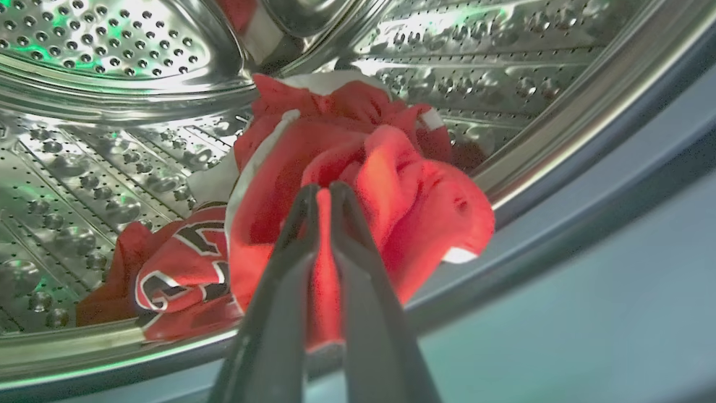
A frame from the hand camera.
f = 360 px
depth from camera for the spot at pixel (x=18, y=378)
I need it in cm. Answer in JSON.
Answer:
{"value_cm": 12.5}
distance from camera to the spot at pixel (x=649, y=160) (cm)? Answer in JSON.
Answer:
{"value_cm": 12.8}
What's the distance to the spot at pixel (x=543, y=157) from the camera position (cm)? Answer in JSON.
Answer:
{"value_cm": 16.0}
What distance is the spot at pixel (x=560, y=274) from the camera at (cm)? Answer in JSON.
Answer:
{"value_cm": 14.0}
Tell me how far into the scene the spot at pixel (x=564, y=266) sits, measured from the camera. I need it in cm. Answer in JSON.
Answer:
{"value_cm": 14.0}
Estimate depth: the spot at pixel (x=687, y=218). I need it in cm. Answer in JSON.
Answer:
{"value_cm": 11.7}
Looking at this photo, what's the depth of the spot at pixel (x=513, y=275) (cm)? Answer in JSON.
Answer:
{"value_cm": 15.0}
